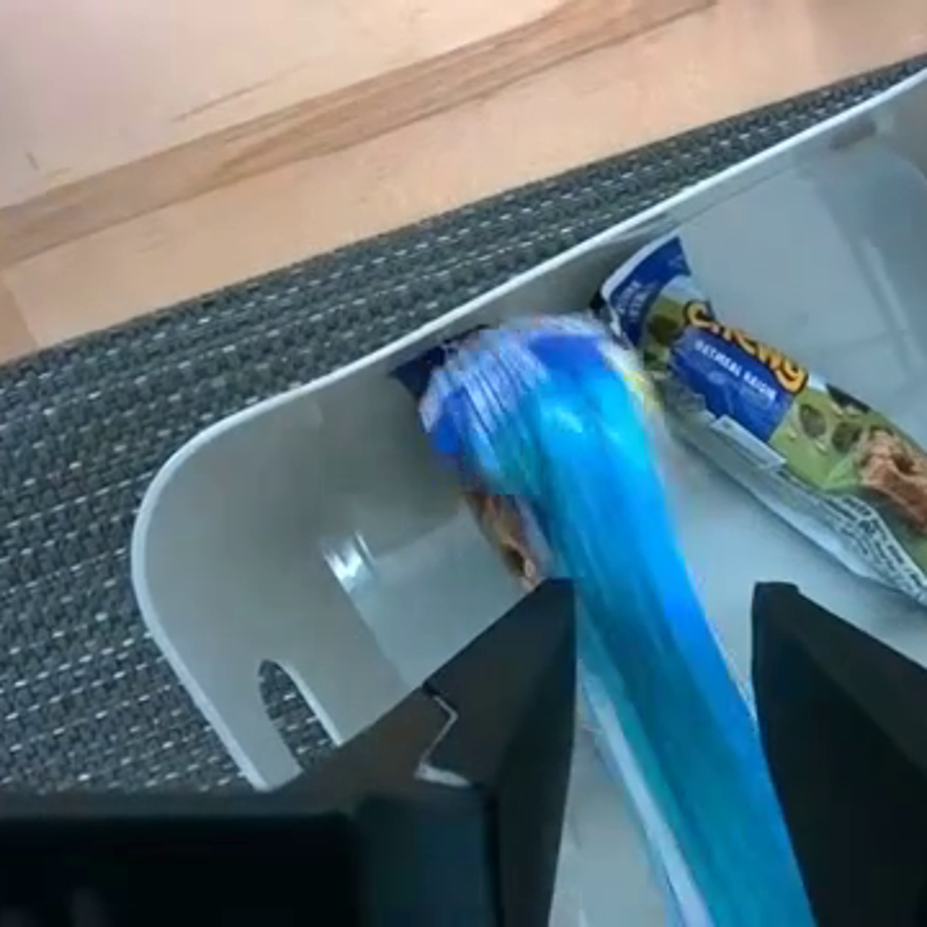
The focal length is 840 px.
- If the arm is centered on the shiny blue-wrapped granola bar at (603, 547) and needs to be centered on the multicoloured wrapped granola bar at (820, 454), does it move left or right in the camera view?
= right
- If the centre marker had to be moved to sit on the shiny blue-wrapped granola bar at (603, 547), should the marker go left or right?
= right
